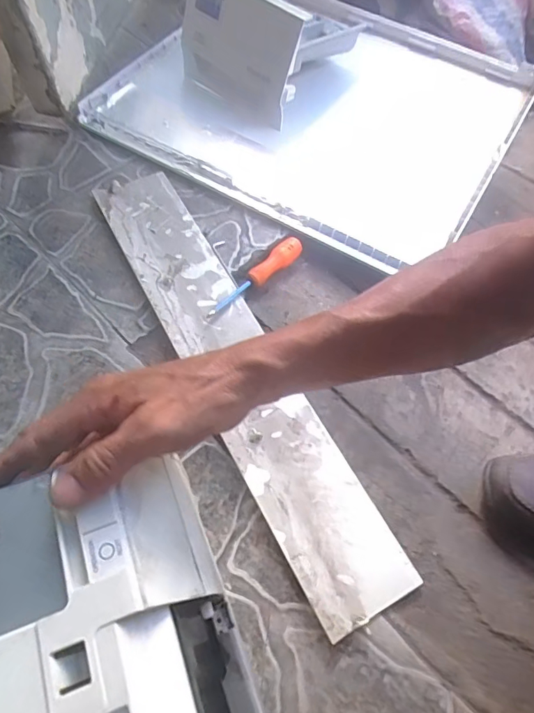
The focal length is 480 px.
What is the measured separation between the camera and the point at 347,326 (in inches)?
12.58

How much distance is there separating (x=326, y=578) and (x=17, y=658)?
0.295m

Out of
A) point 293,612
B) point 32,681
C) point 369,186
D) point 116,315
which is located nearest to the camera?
point 32,681

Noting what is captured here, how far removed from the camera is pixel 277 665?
429 mm

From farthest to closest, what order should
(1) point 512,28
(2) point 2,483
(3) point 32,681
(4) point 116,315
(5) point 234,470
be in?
1. (1) point 512,28
2. (4) point 116,315
3. (5) point 234,470
4. (2) point 2,483
5. (3) point 32,681

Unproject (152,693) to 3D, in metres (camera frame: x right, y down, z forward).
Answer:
(-0.057, 0.167, 0.238)

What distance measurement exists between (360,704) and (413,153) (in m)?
0.969

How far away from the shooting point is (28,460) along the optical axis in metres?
0.286

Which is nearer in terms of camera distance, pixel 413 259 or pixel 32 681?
pixel 32 681

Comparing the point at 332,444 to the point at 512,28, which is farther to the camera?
the point at 512,28

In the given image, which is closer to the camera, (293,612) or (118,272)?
(293,612)

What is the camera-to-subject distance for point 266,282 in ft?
2.080

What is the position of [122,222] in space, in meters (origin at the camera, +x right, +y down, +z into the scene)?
(-0.201, -0.186, 0.667)

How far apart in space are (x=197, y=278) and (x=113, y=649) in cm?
46.5

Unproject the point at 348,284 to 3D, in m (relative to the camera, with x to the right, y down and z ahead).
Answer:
(0.111, -0.099, 0.659)

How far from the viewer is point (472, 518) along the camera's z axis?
1.676 ft

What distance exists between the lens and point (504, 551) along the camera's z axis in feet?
1.624

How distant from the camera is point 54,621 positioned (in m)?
0.243

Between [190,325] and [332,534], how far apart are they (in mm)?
291

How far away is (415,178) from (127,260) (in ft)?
2.343

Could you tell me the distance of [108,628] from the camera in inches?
9.54

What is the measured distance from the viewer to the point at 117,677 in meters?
0.233

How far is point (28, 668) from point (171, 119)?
0.770 meters
